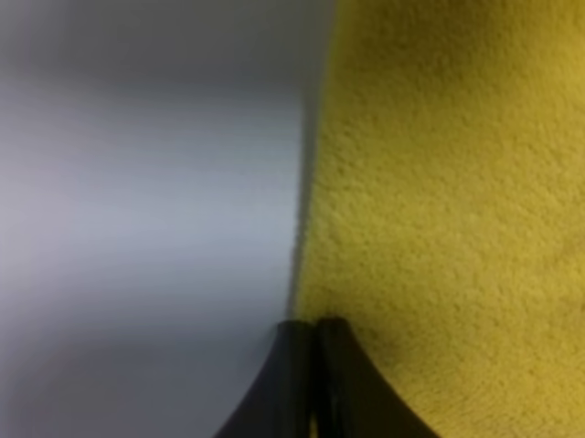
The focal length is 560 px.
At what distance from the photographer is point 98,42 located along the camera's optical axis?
9.6 cm

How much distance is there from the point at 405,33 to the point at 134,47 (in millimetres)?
47

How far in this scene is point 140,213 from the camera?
4.14 inches

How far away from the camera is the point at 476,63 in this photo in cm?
10.1

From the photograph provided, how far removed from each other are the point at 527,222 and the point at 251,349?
2.42 inches

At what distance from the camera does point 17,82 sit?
9.6 centimetres

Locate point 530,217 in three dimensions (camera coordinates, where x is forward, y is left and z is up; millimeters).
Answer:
(111, -47, 0)

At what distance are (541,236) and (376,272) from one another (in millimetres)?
34

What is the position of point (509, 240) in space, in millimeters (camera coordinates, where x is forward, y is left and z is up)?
(112, -43, -4)

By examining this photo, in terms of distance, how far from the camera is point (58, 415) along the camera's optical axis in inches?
4.50

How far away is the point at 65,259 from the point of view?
10.6 cm

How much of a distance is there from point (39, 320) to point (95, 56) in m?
0.05

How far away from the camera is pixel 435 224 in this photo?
0.11 meters

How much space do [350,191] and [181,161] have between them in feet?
0.11

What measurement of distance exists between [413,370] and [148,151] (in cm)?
7.1

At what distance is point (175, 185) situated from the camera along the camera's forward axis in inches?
4.11

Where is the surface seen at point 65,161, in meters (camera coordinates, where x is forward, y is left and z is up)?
(0.101, 0.041, 0.010)

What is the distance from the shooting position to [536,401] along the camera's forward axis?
126 mm
